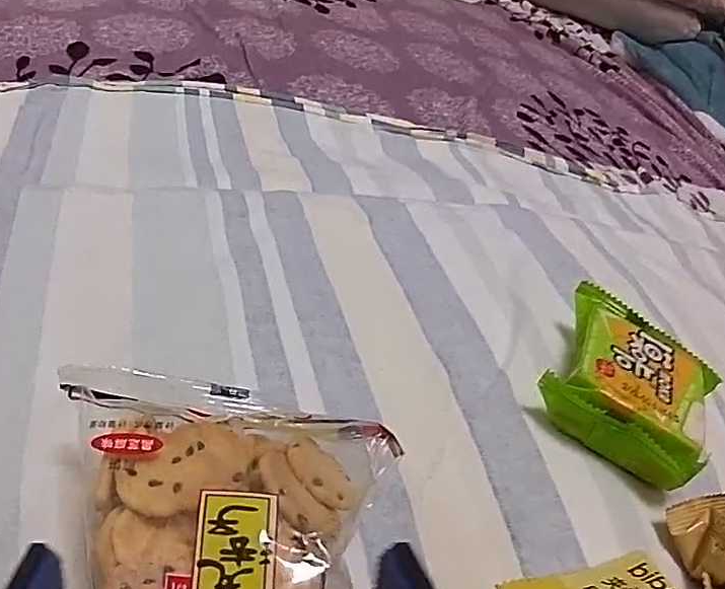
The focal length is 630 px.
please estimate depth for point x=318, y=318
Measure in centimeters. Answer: It's roughly 23.3 cm from the lens.
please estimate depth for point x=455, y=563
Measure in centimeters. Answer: It's roughly 16.7 cm from the lens.
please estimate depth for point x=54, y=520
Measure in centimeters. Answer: It's roughly 13.8 cm from the lens.
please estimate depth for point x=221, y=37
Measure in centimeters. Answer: It's roughly 57.7 cm from the lens.
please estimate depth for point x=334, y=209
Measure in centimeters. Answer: It's roughly 30.2 cm from the lens.
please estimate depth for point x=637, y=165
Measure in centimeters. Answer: It's roughly 70.7 cm from the lens.
